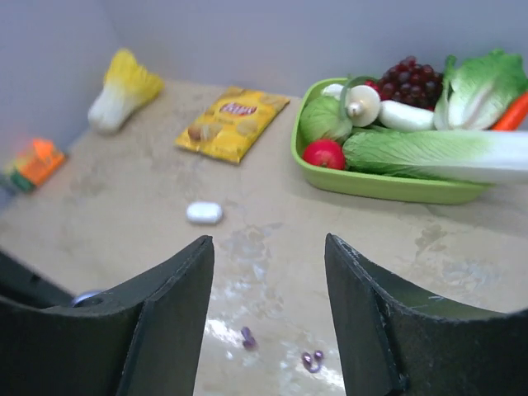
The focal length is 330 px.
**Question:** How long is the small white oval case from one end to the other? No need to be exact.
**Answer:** approximately 65mm

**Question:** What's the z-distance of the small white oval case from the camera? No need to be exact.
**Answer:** approximately 580mm

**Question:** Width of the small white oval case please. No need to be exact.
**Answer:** approximately 41mm

